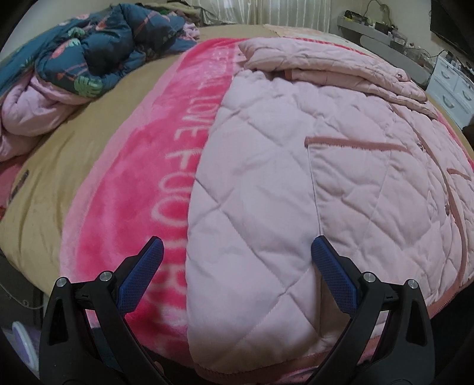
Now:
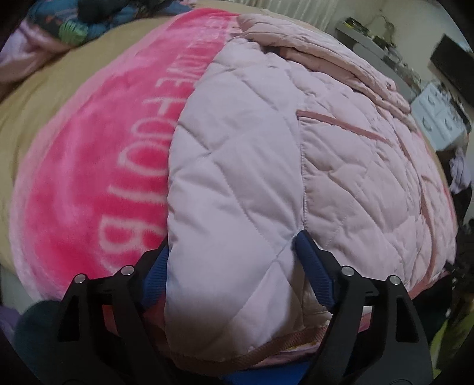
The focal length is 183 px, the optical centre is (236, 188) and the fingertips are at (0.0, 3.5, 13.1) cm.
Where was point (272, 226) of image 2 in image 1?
[283, 260]
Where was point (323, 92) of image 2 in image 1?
[331, 110]
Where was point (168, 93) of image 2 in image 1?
[187, 145]
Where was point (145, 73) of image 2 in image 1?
[164, 125]
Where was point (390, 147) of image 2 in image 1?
[407, 152]
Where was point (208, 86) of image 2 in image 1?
[217, 138]
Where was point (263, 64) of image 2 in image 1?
[268, 95]
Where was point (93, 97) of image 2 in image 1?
[121, 155]
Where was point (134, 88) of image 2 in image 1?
[156, 142]
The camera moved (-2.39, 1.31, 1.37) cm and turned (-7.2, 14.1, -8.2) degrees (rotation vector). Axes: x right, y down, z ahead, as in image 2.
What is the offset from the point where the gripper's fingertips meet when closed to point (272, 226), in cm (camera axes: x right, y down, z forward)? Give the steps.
Same point in image 1: (283, 260)
Lens distortion: small
With the camera's turn undone = (283, 260) rotated by (7.2, -14.1, 8.2) degrees = (228, 236)
Shift in x = 228 - 272 = -44 px
Pixels from centre = 228 - 236 = -8 px
Depth = (focal length · move right - pixels from centre · move ahead) / shift = (183 · (-2.39) - (-8) · 1.37) / (-44) = (-437.37 - (-10.96)) / (-44) = -426.41 / (-44) = 9.7 cm
Right of the camera = (x - centre x) · depth / focal length = (272 - 236) · 9.7 / 183 = 1.9 cm
Down from the camera = (y - centre y) · depth / focal length = (226 - 188) · 9.7 / 183 = 2.0 cm
Offset = (right, down, depth) - fingertips = (1.9, 2.0, 9.7) - (0.0, 3.5, 13.1) = (1.9, -1.5, -3.4) cm
Between the fingers? no
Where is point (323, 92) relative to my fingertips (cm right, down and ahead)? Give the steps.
Same point in image 1: (331, 110)
Lens distortion: noticeable, but triangulation still works here
With the camera's turn undone = (331, 110) rotated by (7.2, -14.1, 8.2) degrees = (294, 102)
Shift in x = 294 - 323 = -29 px
Pixels from centre = 294 - 236 = 58 px
Depth = (focal length · move right - pixels from centre · move ahead) / shift = (183 · (-2.39) - 58 · 1.37) / (-29) = (-437.37 - 79.46) / (-29) = -516.83 / (-29) = 17.8 cm
Right of the camera ≈ 10.3 cm
Down from the camera ≈ -11.5 cm
Offset = (right, down, depth) - fingertips = (10.3, -11.5, 17.8) - (0.0, 3.5, 13.1) = (10.3, -15.0, 4.7) cm
Between the fingers? no
